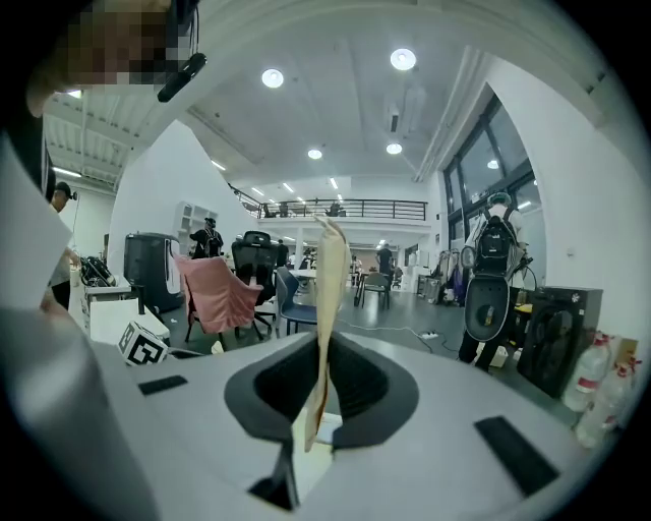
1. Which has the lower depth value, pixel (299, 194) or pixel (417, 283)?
pixel (417, 283)
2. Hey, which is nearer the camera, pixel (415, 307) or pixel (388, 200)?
pixel (415, 307)
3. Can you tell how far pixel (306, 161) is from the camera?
599 cm
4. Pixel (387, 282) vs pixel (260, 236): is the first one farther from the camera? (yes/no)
yes
